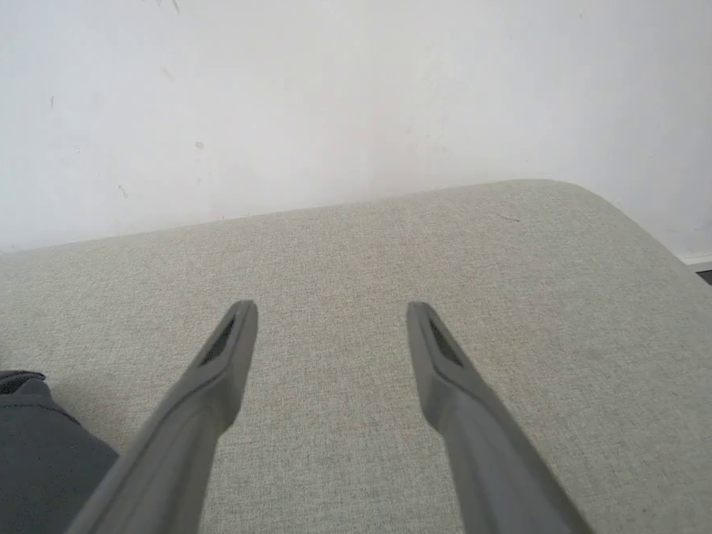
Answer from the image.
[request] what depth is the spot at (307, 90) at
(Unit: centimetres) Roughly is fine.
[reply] From where the picture was taken, the spot at (307, 90) is about 46 cm away.
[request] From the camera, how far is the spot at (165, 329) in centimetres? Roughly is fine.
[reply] Looking through the camera, the spot at (165, 329) is about 28 cm away.
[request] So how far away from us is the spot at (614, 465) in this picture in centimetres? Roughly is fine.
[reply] Along the camera's viewing axis, the spot at (614, 465) is 20 cm out.
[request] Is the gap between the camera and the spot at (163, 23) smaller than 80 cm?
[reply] Yes.
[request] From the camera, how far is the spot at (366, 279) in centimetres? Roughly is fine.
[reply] The camera is separated from the spot at (366, 279) by 32 cm.
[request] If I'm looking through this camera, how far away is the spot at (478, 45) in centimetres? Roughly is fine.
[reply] The distance from the camera to the spot at (478, 45) comes out to 45 cm.
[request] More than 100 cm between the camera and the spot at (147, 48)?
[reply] No.
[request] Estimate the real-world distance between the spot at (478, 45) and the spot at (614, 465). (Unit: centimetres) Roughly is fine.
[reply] A straight line from the spot at (478, 45) to the spot at (614, 465) would be 43 cm long.
